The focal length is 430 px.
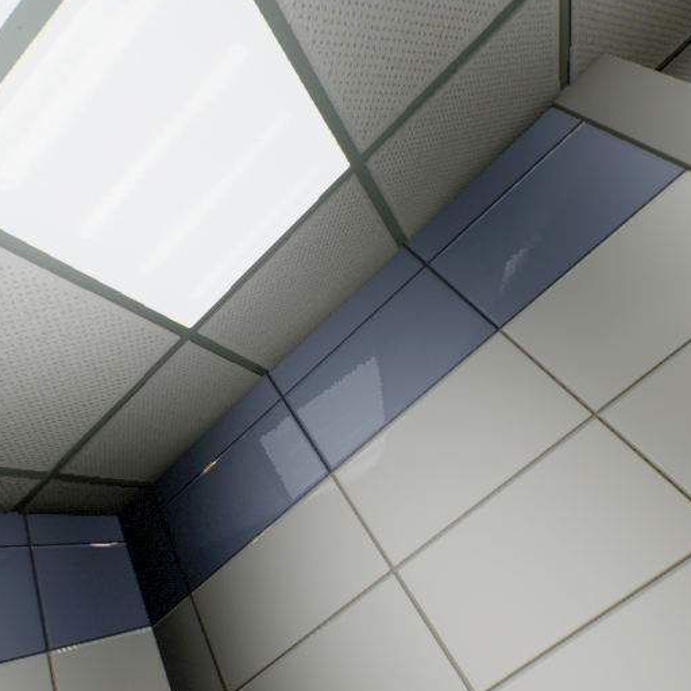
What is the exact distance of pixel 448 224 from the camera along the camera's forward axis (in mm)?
2237

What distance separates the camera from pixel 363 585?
1.78 meters

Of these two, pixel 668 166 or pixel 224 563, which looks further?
pixel 224 563

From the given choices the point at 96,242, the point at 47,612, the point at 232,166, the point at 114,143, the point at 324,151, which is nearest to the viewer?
the point at 114,143

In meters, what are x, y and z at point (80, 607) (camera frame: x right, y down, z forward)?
(-1.27, 1.26, 1.90)

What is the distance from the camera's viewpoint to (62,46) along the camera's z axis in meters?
1.06

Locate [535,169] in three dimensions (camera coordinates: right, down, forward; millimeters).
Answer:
(875, -811, 2146)

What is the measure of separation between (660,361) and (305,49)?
1617mm

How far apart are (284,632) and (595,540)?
1337mm

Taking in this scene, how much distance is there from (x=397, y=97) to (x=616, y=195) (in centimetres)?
102

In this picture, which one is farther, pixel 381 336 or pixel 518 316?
pixel 381 336

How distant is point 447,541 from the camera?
171 centimetres

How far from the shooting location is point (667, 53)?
8.07ft

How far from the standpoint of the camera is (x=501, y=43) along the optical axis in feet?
5.94

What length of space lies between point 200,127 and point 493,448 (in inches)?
61.7

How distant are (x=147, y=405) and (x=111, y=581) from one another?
101cm

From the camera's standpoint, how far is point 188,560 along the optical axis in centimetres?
217

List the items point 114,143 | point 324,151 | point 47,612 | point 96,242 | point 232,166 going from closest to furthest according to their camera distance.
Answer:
point 114,143
point 96,242
point 232,166
point 324,151
point 47,612

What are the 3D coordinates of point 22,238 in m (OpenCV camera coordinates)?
(-0.97, -0.32, 1.26)

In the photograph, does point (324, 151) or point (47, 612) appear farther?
point (47, 612)

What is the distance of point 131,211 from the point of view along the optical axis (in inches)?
55.0

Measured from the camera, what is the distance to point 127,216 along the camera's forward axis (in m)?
1.40

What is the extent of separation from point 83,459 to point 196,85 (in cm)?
173
